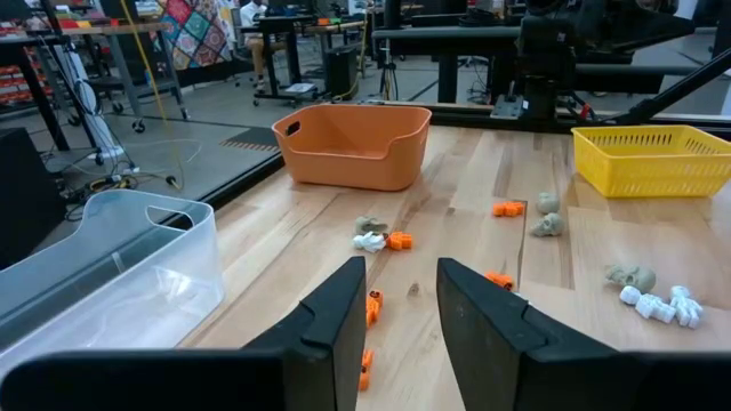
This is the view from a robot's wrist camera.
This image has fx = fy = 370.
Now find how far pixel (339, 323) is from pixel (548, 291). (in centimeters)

29.2 cm.

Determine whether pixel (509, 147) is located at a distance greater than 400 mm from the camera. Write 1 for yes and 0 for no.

1

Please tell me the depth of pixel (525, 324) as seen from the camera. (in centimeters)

6.7 cm.

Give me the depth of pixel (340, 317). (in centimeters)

6.8 cm.

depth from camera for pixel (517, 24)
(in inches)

38.0 in.

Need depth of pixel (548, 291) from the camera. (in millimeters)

308 mm.

